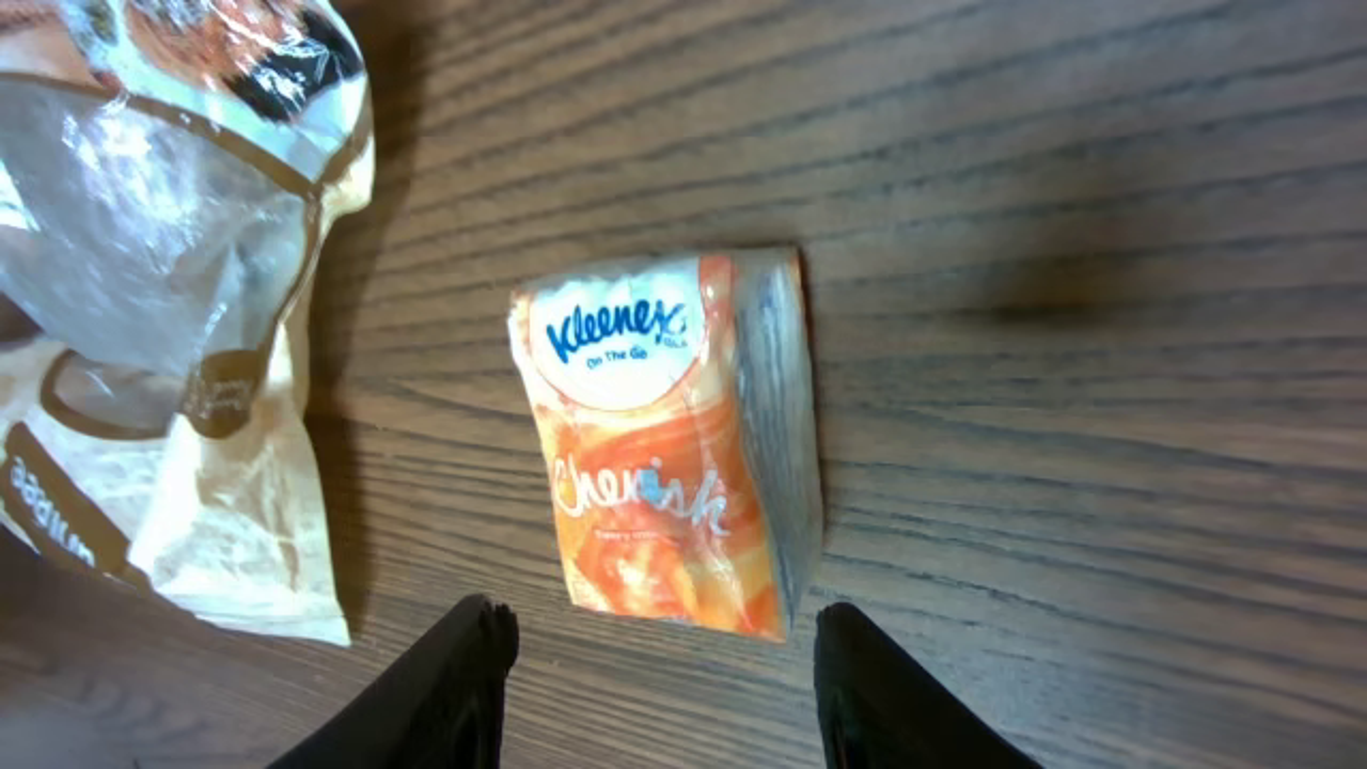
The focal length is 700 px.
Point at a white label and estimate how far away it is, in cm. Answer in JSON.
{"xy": [620, 330], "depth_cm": 12.2}
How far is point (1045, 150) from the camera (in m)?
0.12
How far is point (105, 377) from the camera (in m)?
0.20
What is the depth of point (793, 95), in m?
0.13
